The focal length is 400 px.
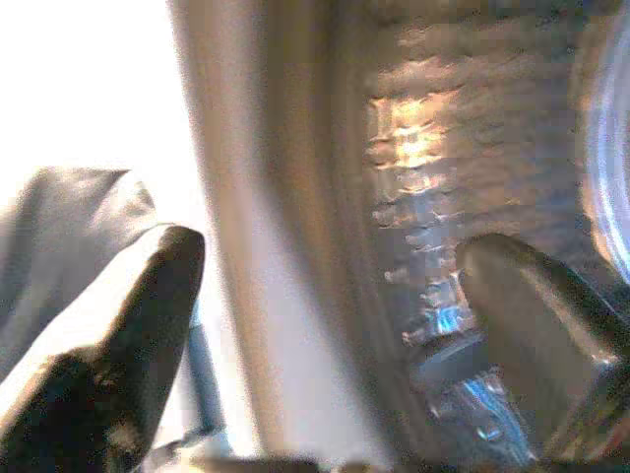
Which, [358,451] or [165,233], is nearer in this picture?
[165,233]

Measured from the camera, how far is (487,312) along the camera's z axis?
0.296 ft

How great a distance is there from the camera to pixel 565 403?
69 millimetres

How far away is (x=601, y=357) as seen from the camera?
0.202ft

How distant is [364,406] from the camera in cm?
26.5

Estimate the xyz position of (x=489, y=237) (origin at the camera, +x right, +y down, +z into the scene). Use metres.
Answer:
(0.043, 0.001, 0.098)

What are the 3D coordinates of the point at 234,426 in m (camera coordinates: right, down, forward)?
(-0.050, 0.122, 0.252)

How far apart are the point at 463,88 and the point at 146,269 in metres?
0.408

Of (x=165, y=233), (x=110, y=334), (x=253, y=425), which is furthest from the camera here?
(x=253, y=425)

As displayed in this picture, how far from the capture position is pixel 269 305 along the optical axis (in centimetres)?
25.2

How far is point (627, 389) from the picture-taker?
0.200 feet

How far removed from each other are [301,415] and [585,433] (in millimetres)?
207

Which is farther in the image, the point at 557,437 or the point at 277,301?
the point at 277,301

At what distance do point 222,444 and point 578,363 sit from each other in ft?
0.791

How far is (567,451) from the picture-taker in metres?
0.068

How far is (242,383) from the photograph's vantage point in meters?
0.250

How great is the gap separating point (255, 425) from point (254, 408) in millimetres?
10

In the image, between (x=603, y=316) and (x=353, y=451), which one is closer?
(x=603, y=316)

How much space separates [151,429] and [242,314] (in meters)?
0.184

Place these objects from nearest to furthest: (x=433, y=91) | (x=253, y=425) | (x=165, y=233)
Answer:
(x=165, y=233), (x=253, y=425), (x=433, y=91)

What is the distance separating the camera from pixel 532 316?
73 millimetres

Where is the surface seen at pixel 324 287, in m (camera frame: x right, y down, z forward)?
(0.007, 0.037, 0.278)

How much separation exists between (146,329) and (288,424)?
0.206 metres
